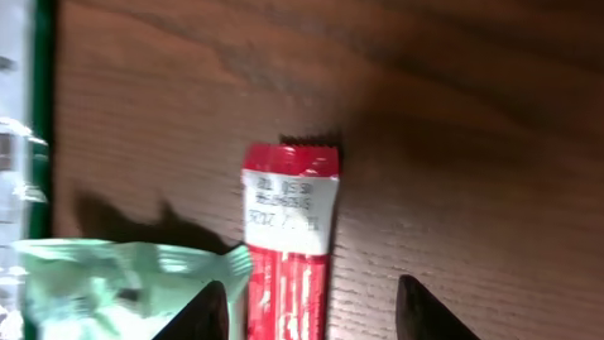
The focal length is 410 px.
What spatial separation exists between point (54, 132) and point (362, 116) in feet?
0.390

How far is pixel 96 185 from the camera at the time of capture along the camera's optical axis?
15.8 centimetres

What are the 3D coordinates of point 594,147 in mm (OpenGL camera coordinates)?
(86, 7, -119)

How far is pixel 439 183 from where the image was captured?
13.0 cm

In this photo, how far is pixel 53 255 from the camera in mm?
143

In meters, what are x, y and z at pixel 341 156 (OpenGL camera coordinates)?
(0.013, 0.005, -0.136)

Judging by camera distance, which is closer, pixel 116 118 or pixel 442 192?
pixel 442 192

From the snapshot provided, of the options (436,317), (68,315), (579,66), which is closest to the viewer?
(436,317)

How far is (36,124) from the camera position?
151 mm

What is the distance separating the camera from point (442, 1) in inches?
4.83

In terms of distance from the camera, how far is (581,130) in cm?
11.9

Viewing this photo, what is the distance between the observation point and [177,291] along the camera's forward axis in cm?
13.7

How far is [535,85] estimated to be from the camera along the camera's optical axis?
0.120 metres

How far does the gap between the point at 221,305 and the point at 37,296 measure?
0.087 m

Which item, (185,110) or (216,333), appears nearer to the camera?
(216,333)

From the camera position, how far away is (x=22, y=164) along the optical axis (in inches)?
5.93

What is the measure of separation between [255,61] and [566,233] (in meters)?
0.112

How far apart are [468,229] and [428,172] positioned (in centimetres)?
2.2

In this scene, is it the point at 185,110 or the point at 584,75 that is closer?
the point at 584,75

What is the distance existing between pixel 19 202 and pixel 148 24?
8.3 centimetres

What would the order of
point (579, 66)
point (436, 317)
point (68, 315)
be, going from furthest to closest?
point (68, 315) > point (579, 66) > point (436, 317)

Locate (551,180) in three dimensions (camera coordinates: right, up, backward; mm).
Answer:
(76, -3, -123)

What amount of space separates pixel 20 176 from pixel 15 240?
0.082 ft
